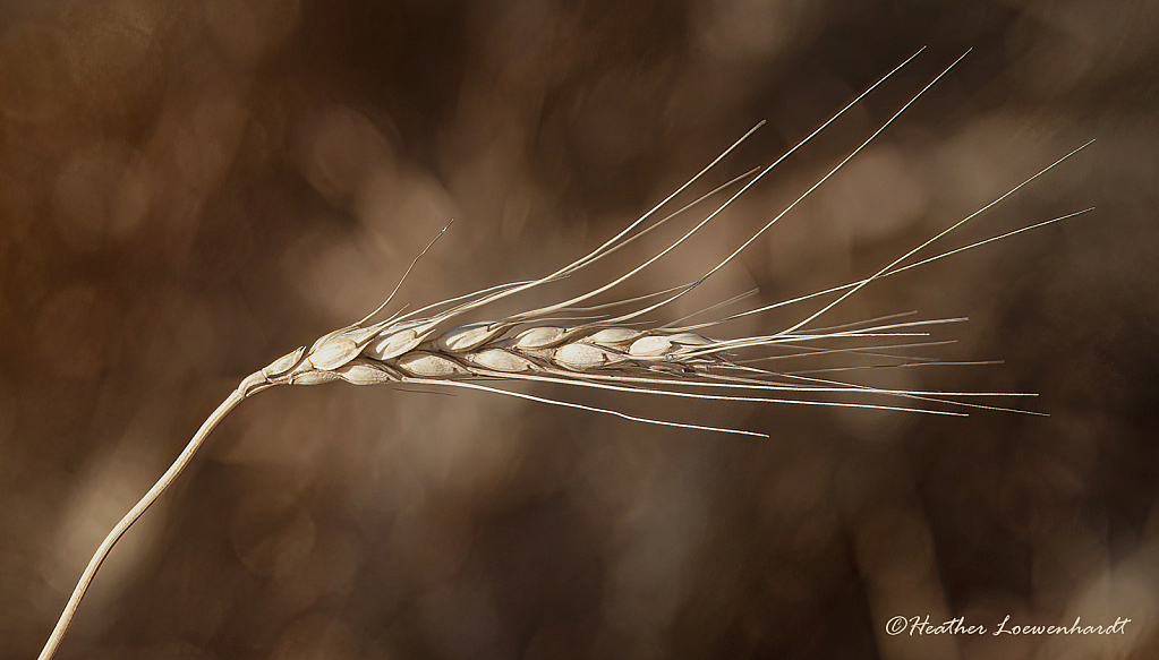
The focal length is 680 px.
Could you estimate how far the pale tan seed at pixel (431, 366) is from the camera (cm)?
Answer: 9.4
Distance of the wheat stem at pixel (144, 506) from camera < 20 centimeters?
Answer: yes
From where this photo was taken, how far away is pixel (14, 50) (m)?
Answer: 0.130
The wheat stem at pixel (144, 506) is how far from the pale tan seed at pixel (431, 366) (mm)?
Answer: 40
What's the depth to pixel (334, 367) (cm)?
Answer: 9.0
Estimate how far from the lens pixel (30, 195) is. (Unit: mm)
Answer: 133
